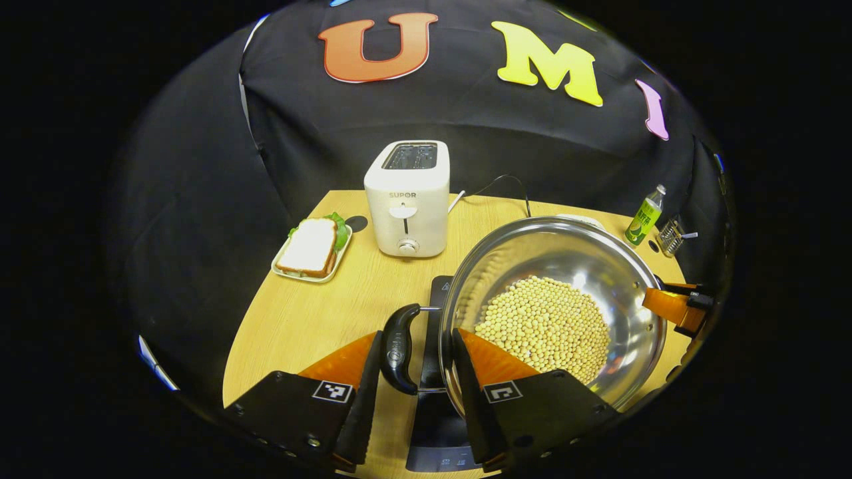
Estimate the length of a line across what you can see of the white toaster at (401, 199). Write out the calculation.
True size ≈ 10.6 cm
Edges: (367, 199), (449, 199)
Size in pixels = 449 - 367 = 82 px
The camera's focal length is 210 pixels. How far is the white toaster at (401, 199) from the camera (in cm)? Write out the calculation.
Depth = focal length · true size / size in pixels = 210 · 10.6 / 82 = 27.1 cm
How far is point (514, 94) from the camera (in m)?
0.367
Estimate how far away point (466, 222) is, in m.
0.424
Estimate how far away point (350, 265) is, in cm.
33.2
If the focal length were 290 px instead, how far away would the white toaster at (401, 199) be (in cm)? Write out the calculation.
Depth = focal length · true size / size in pixels = 290 · 10.6 / 82 = 37.5 cm
